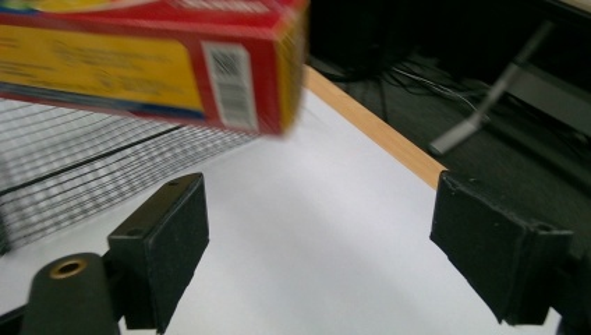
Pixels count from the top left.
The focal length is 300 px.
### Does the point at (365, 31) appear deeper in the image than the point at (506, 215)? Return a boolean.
true

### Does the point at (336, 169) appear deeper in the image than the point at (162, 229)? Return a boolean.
true

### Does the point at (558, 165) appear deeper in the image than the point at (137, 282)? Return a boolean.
true

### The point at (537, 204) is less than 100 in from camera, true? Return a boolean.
true

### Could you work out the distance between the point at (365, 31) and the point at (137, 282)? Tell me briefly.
Looks like 66.0 in.

